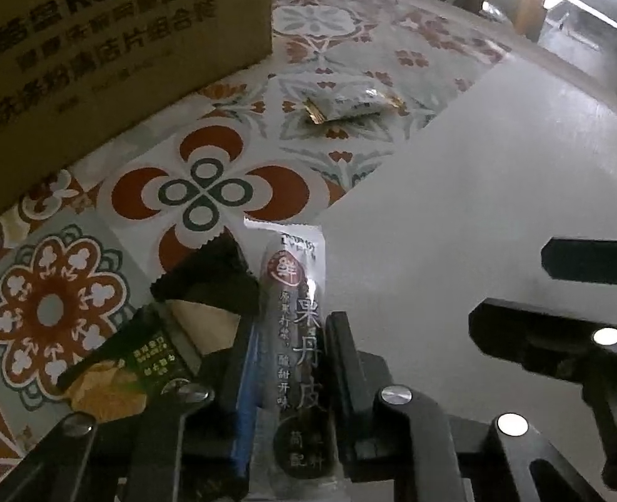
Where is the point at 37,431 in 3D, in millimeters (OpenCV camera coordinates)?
(-104, 73, 110)

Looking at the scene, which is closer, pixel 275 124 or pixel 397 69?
pixel 275 124

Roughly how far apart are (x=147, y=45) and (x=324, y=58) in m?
0.126

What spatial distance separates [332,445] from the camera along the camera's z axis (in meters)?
0.093

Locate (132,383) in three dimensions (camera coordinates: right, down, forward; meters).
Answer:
(-0.060, 0.046, 0.116)

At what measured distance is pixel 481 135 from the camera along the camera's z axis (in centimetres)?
20.4

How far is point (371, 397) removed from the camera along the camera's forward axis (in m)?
0.083

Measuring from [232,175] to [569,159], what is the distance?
0.204 meters

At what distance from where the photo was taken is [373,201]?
17.4 centimetres

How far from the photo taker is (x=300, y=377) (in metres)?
0.102

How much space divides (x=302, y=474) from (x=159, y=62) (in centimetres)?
20.6

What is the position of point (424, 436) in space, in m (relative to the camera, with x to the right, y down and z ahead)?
(0.023, 0.036, 0.066)

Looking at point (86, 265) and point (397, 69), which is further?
point (397, 69)

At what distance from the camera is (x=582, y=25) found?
220.4 cm

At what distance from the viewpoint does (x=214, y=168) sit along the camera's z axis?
18.5 centimetres

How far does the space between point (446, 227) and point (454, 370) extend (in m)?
0.066

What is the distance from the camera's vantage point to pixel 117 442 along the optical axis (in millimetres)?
65

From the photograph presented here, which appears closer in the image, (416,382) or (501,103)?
(416,382)

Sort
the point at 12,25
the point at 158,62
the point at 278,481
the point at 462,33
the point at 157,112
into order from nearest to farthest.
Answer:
the point at 278,481 → the point at 12,25 → the point at 158,62 → the point at 157,112 → the point at 462,33

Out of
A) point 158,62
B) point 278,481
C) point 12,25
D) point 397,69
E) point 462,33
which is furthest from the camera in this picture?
point 462,33

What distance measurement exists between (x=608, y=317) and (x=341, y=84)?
204 millimetres

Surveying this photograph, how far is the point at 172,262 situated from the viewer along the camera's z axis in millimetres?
155

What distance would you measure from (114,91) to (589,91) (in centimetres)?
36.5
